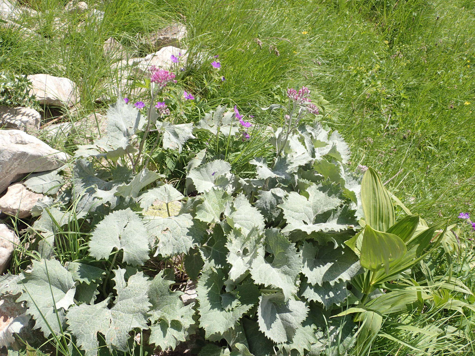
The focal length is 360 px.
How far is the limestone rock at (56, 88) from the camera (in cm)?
256.4
